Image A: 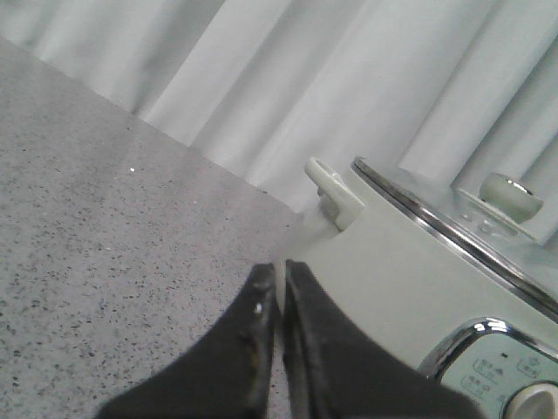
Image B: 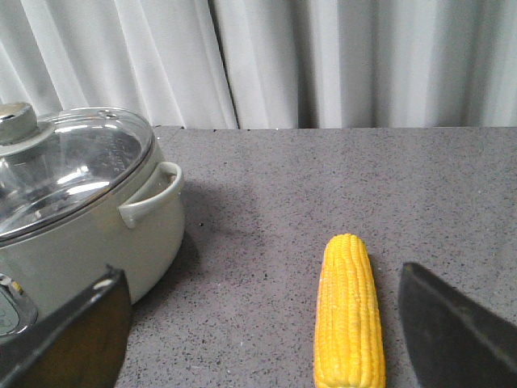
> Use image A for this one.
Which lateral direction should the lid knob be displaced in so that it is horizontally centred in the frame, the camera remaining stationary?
left
